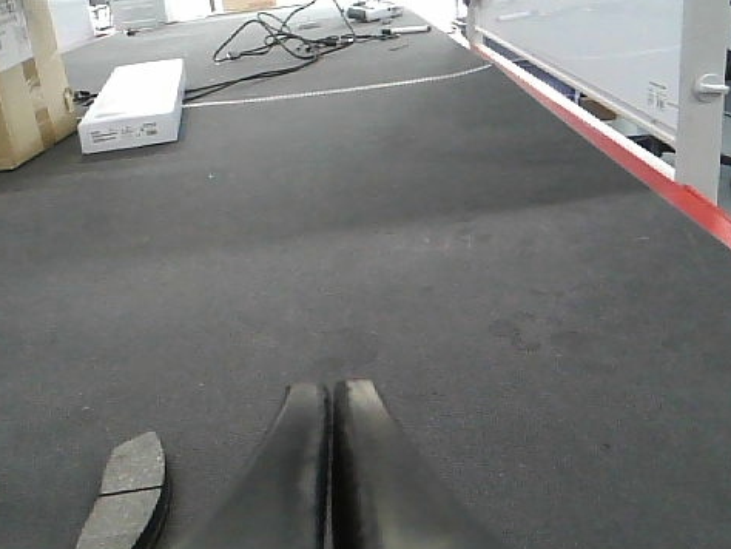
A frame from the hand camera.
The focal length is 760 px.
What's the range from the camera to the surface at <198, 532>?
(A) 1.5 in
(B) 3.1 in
B
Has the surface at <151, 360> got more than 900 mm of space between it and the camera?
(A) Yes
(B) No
B
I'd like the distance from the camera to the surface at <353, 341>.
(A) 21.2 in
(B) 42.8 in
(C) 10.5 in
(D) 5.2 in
A
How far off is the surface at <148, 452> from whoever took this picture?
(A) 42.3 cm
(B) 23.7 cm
A
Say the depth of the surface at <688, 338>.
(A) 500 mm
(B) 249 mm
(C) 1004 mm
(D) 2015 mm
A
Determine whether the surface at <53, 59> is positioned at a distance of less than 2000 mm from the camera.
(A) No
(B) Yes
B
